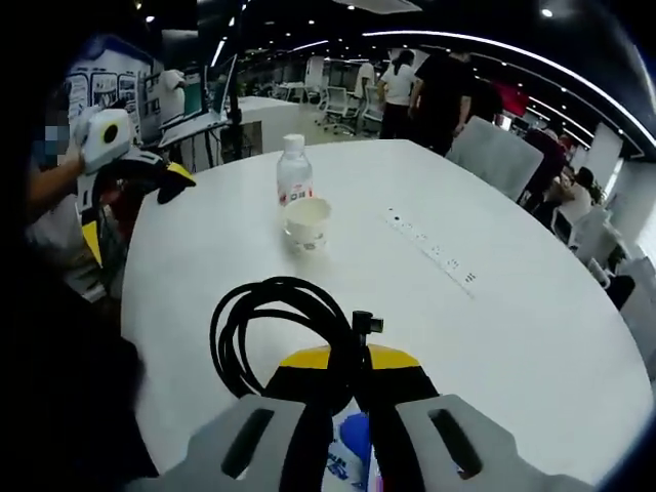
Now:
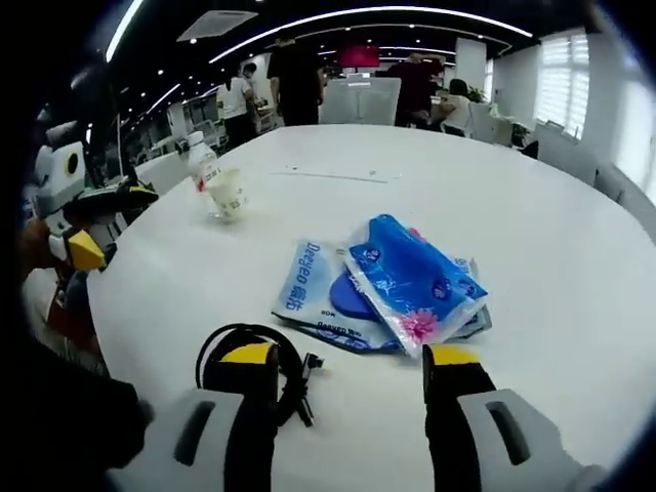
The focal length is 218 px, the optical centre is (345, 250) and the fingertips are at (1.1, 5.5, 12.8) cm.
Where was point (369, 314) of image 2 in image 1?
[363, 452]
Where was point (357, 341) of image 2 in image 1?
[339, 468]
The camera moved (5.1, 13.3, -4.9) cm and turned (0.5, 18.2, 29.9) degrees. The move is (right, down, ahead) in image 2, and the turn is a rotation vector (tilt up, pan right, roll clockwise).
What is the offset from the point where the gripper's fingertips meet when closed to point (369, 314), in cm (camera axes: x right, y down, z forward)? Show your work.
Match in image 1: (363, 452)
Lens distortion: too large to triangulate
Depth by eye ≈ 20.8 cm
Right of the camera ≈ 2.3 cm
Down from the camera ≈ 6.3 cm
Offset = (right, down, depth) − fingertips = (2.3, 6.3, 20.8) − (1.1, 5.5, 12.8) = (1.2, 0.8, 8.0) cm
Between the fingers? no
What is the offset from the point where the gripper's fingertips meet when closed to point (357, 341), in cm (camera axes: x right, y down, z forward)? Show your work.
Match in image 1: (339, 468)
Lens distortion: too large to triangulate
Depth by eye ≈ 19.4 cm
Right of the camera ≈ 1.1 cm
Down from the camera ≈ 8.7 cm
Offset = (right, down, depth) − fingertips = (1.1, 8.7, 19.4) − (1.1, 5.5, 12.8) = (0.0, 3.2, 6.6) cm
Between the fingers? no
